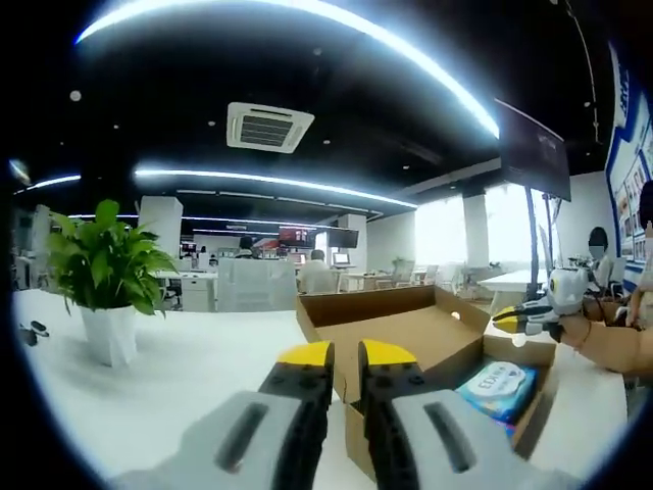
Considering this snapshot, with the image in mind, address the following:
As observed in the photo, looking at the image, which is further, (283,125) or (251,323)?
(283,125)

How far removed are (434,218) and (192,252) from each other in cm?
630.5

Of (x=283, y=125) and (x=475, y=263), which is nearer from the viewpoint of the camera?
(x=283, y=125)

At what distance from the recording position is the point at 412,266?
10.934 ft

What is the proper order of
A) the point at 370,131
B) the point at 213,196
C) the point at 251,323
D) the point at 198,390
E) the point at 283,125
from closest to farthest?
the point at 198,390 → the point at 251,323 → the point at 283,125 → the point at 370,131 → the point at 213,196

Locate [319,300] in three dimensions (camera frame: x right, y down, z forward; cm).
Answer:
(-3.2, 7.5, 30.3)

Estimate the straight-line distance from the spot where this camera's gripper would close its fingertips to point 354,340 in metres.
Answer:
0.164

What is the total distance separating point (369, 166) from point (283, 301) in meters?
3.167

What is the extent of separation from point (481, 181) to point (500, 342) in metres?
4.502

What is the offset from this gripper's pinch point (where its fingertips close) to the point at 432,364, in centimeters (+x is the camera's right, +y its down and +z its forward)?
(12.1, 10.3, 11.0)

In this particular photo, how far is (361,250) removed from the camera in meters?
5.469

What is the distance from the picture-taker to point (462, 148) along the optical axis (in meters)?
2.834

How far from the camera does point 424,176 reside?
156.81 inches

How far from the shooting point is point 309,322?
23.8 centimetres

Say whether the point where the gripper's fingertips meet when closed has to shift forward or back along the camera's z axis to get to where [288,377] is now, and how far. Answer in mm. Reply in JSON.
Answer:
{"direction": "back", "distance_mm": 52}

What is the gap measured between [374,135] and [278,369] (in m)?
3.119

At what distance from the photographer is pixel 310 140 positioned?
2.735 meters

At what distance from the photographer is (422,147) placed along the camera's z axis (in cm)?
293.4

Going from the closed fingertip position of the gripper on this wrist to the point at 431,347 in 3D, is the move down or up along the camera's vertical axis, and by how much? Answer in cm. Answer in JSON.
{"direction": "down", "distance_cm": 9.6}

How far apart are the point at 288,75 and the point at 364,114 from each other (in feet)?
3.551

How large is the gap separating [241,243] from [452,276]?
3.398m

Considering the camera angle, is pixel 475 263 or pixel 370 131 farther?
pixel 475 263

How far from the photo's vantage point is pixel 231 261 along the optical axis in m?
1.044

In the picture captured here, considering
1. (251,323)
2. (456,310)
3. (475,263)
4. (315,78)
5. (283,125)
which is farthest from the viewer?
(475,263)

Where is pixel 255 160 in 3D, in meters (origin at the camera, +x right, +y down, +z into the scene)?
(-1.419, -1.436, 3.100)

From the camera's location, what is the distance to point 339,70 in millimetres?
1530

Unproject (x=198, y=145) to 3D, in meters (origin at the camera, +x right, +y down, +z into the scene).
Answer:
(-2.083, -1.492, 2.321)
